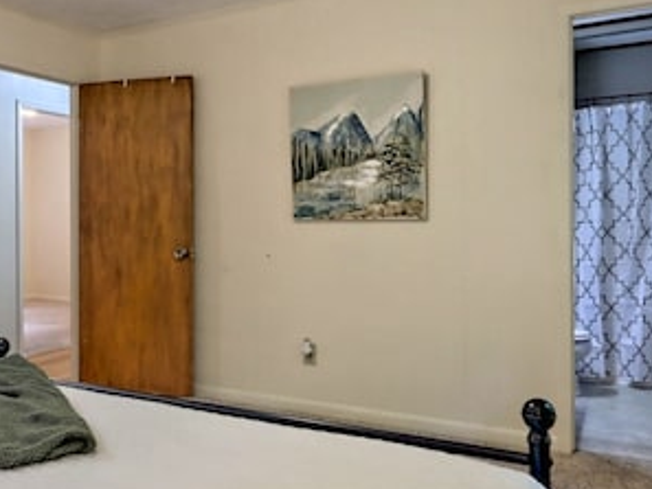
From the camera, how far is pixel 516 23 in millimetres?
3236

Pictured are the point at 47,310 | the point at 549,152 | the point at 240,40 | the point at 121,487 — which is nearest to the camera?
the point at 121,487

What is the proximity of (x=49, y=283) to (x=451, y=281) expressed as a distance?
675cm

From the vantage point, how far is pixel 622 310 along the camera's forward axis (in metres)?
5.01

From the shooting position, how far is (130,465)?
134 centimetres

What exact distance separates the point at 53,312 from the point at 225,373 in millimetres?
4399

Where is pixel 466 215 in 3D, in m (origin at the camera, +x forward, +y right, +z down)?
(3.36, 0.67, -0.15)

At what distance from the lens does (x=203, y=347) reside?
13.1ft

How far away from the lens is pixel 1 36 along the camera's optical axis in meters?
3.44

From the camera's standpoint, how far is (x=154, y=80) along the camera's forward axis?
391 centimetres

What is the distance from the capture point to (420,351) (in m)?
3.48

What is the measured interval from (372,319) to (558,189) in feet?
3.67

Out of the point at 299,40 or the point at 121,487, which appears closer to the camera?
the point at 121,487

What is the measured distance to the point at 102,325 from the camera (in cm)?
405

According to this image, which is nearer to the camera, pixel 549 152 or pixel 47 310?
pixel 549 152

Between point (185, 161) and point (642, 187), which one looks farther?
point (642, 187)

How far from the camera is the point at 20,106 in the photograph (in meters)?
5.03

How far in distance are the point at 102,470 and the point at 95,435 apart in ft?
0.71

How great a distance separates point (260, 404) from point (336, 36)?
2.15m

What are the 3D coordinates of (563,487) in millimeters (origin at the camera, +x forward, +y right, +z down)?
(2868, 928, 979)

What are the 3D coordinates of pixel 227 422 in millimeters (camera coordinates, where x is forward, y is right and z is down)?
(1664, -263, 454)

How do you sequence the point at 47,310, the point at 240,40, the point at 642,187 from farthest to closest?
the point at 47,310 → the point at 642,187 → the point at 240,40

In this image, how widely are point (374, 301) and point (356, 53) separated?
1.35m
